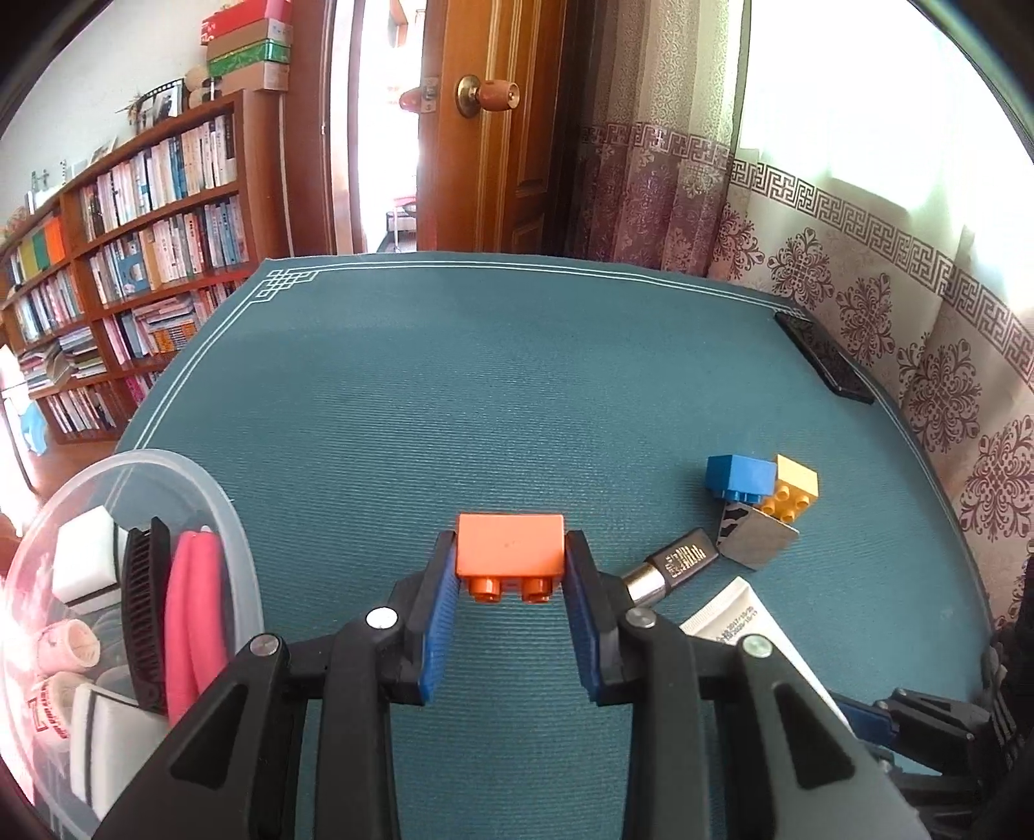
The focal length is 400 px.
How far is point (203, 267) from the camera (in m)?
0.835
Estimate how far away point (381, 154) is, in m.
2.340
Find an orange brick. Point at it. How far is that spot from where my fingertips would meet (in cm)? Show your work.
Where the fingertips would meet: pixel (508, 545), depth ≈ 13.1 cm
Orange brick: pixel (509, 550), depth ≈ 10.9 cm
Forward = object depth - fingertip depth = 10.9 - 13.1 = -2.2 cm
Right of the fingertips ≈ 0.0 cm
Down from the fingertips ≈ -0.4 cm
Total distance = √(forward² + right² + down²) = √((-2.2)² + 0.0² + (-0.4)²) = 2.2 cm
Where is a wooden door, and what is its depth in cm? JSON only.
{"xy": [485, 130], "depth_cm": 48.4}
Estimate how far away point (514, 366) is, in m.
0.276
